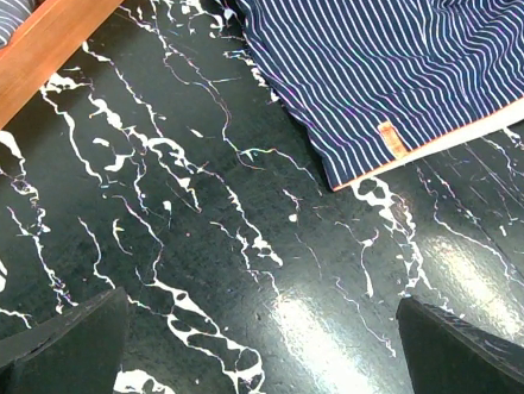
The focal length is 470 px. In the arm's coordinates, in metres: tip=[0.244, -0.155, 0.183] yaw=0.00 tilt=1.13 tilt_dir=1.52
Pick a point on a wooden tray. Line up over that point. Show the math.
Wooden tray: pixel (20, 69)
Where the gripper would land: (240, 339)
Offset right in the picture ≈ -0.156 m
Offset up in the picture ≈ 0.174 m
Picture right, in the arm's axes = (cos(yaw), sin(yaw)) = (cos(0.00), sin(0.00)) = (1.000, 0.000)
Picture up, in the arm's axes = (-sin(yaw), cos(yaw)) = (0.000, 1.000)
Move = offset right · picture right + offset up · picture up = -0.156 · (1.000, 0.000) + 0.174 · (0.000, 1.000) = (-0.156, 0.174) m
New position = tip + move = (0.244, -0.155) + (-0.156, 0.174) = (0.088, 0.019) m
Distance to move = √((-0.156)² + 0.174²) = 0.234 m
Lined up before the move (within 0.02 m)? 0.234 ≥ 0.02, so no
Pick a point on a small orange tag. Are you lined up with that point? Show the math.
Small orange tag: pixel (391, 139)
Where the gripper would land: (240, 339)
Offset right in the picture ≈ 0.109 m
Offset up in the picture ≈ 0.150 m
Picture right, in the arm's axes = (cos(yaw), sin(yaw)) = (cos(0.00), sin(0.00)) = (1.000, 0.000)
Picture up, in the arm's axes = (-sin(yaw), cos(yaw)) = (0.000, 1.000)
Move = offset right · picture right + offset up · picture up = 0.109 · (1.000, 0.000) + 0.150 · (0.000, 1.000) = (0.109, 0.150) m
New position = tip + move = (0.244, -0.155) + (0.109, 0.150) = (0.353, -0.005) m
Distance to move = √(0.109² + 0.150²) = 0.185 m
Lined up (within 0.02 m)? 0.185 ≥ 0.02, so no
